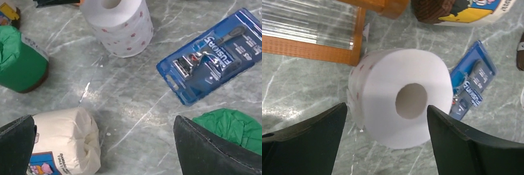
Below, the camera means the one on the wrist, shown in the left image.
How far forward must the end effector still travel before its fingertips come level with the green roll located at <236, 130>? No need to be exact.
7 cm
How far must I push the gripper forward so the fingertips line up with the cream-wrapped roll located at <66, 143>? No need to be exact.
9 cm
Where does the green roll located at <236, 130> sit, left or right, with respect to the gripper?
right
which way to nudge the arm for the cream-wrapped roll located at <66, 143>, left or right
left
